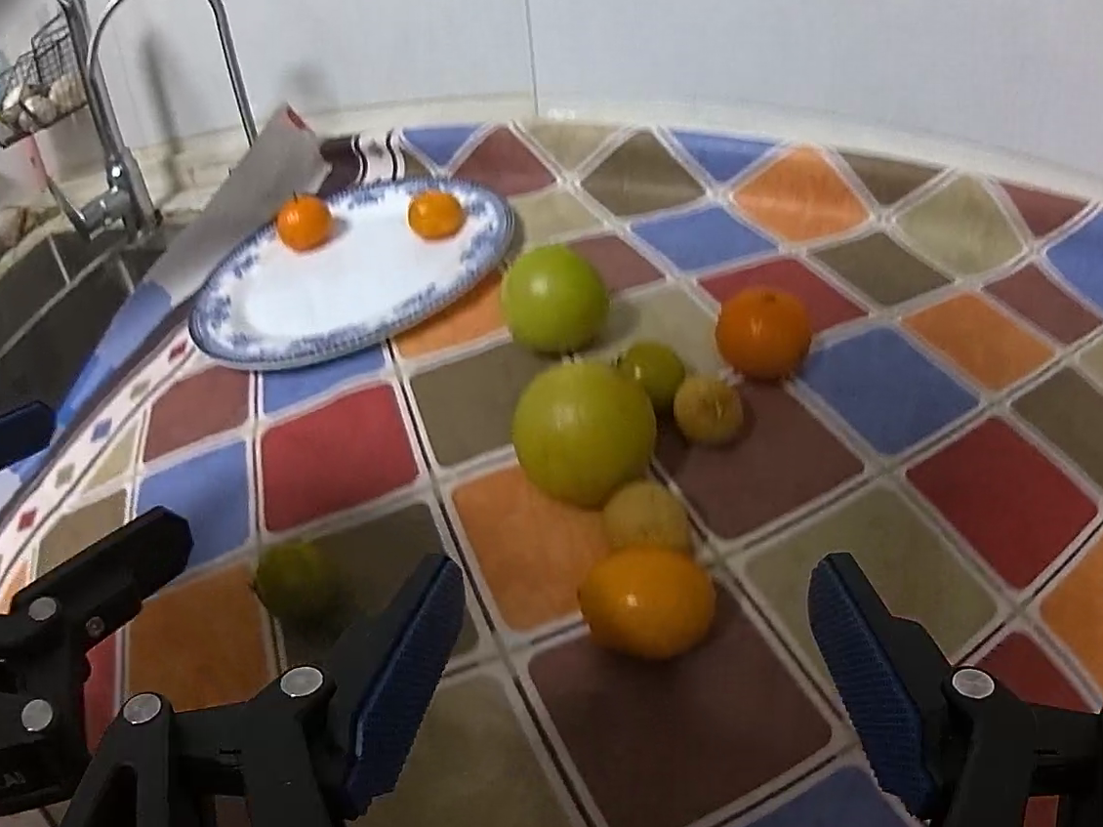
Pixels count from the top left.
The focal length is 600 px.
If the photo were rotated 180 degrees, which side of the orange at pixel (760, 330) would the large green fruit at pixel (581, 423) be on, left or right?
right
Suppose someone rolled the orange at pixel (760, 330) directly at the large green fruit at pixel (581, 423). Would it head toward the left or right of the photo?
left
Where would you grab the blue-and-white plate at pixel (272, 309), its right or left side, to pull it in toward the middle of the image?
right
